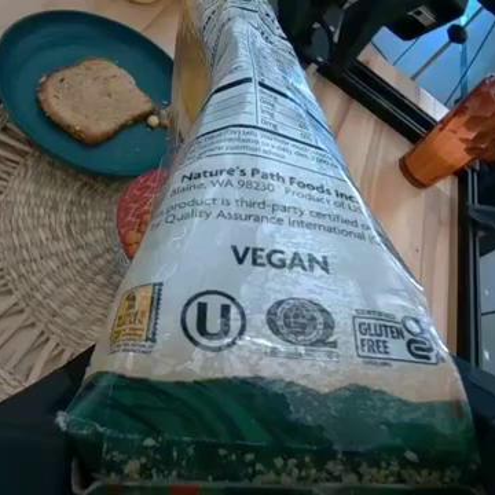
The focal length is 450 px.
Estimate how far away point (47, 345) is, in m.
0.33
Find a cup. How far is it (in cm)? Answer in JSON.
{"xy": [490, 118], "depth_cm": 56.7}
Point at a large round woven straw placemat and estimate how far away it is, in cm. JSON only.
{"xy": [14, 259], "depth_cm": 34.3}
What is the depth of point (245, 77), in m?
0.11
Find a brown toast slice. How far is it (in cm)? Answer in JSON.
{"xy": [90, 96], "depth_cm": 42.6}
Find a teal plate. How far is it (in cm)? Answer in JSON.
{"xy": [59, 36], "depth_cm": 43.5}
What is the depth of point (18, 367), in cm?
31.0
